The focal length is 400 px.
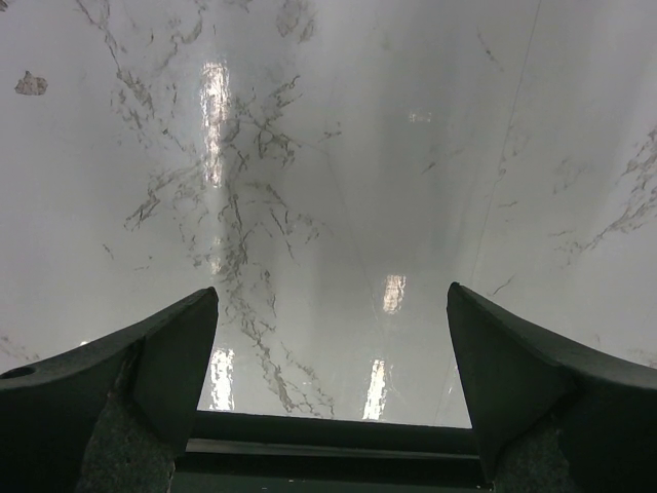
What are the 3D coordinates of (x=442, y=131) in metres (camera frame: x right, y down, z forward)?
(0.039, -0.042, 0.144)

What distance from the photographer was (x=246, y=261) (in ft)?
0.53

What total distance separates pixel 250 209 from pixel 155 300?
0.192 ft

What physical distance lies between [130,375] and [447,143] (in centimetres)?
12.3

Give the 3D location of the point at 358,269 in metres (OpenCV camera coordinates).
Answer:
(0.010, 0.009, 0.164)

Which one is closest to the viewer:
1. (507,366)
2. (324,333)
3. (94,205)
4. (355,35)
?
(507,366)

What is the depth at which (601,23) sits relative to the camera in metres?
0.13

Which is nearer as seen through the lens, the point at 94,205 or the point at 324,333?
the point at 94,205

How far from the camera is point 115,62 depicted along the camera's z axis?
13.4cm

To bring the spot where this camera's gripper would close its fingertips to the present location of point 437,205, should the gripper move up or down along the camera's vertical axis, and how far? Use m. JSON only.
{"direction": "up", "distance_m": 0.035}

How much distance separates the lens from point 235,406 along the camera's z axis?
19.0 cm

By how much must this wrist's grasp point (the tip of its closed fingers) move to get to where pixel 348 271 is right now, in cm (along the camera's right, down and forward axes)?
(0.7, -0.9, 1.5)

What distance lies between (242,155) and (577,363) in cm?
12.0

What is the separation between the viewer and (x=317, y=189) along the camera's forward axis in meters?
0.15

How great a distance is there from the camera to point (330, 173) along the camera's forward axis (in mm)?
149

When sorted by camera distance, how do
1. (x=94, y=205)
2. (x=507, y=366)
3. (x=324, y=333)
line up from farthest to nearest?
1. (x=324, y=333)
2. (x=94, y=205)
3. (x=507, y=366)

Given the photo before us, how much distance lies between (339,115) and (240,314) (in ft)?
0.30

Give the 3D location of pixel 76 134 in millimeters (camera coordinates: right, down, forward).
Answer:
(-92, -41, 142)

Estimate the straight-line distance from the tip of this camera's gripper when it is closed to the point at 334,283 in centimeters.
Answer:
1.8

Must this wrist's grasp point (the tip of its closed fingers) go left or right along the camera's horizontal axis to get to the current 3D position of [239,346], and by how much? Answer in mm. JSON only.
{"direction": "left", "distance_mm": 40}

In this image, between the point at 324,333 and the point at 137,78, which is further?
the point at 324,333

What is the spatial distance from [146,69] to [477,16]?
0.367 feet

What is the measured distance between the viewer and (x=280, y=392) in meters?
0.19

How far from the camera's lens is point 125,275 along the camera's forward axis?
0.537ft

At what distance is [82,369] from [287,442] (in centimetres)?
15.1

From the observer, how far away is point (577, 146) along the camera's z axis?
147 millimetres

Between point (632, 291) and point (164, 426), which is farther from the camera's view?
point (632, 291)
